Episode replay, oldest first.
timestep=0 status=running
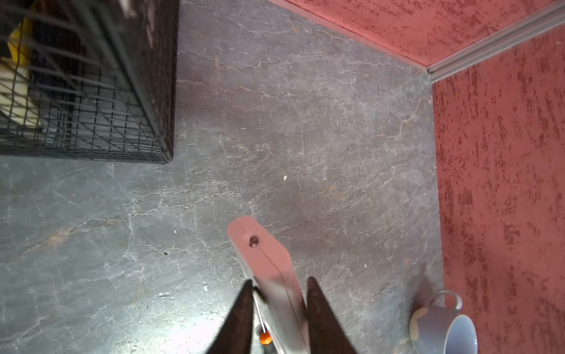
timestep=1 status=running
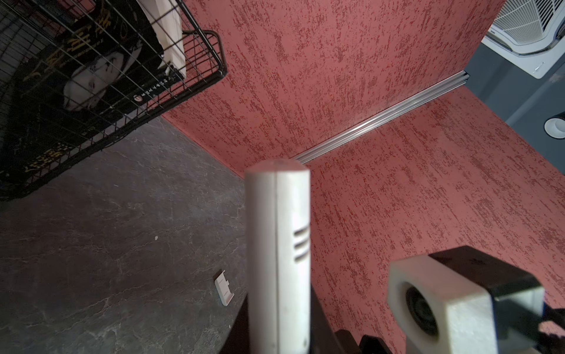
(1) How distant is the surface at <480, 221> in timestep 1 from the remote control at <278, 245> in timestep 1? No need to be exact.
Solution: about 83 centimetres
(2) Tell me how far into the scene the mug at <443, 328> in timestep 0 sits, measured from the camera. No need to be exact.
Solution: about 37 centimetres
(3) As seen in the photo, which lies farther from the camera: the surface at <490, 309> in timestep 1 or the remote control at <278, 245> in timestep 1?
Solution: the surface at <490, 309> in timestep 1
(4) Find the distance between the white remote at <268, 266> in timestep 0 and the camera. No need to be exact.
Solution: about 8 centimetres
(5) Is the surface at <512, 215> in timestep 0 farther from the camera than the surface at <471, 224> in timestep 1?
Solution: no
